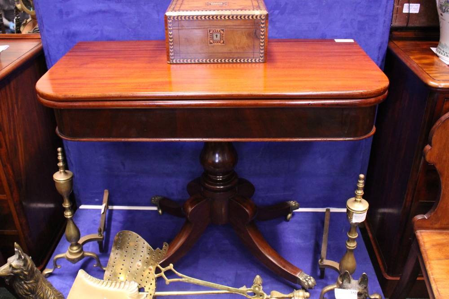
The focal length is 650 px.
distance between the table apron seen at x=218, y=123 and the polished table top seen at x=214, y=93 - 0.09 meters
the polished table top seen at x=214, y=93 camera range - 1.64 meters
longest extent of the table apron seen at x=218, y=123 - 0.83 meters
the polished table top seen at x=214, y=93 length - 0.91 meters
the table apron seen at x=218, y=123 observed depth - 1.70 meters
